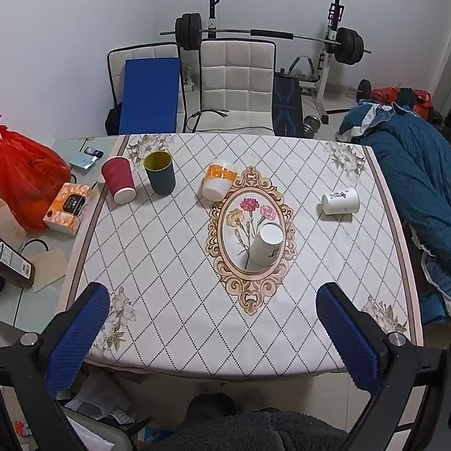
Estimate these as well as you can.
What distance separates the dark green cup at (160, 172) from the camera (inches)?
About 24.7 in.
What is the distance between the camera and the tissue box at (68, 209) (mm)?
It's 616 mm away.
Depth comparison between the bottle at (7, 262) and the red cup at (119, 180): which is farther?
The red cup, I'd say.
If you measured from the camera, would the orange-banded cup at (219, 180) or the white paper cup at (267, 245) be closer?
The white paper cup, it seems.
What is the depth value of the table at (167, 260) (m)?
Looks like 0.590 m.
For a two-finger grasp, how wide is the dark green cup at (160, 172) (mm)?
About 69 mm.
